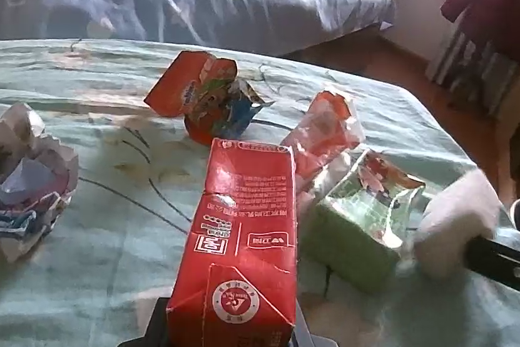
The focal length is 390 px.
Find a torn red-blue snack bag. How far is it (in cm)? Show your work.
Location: (208, 94)
Opposite edges: (185, 127), (232, 60)
Size in the image = √((232 − 185)² + (127 − 60)²) = 82 px
Physical size ≈ 5.5 cm
Depth = focal length × physical size / size in the image = 390 × 5.5 / 82 = 26.2 cm
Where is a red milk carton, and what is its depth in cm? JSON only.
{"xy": [239, 257], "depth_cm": 10.3}
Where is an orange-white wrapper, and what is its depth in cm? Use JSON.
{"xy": [324, 131], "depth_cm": 22.6}
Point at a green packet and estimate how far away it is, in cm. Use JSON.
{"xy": [358, 219], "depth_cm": 18.3}
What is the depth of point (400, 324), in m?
0.180
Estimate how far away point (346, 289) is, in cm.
19.1
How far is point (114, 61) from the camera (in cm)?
32.5
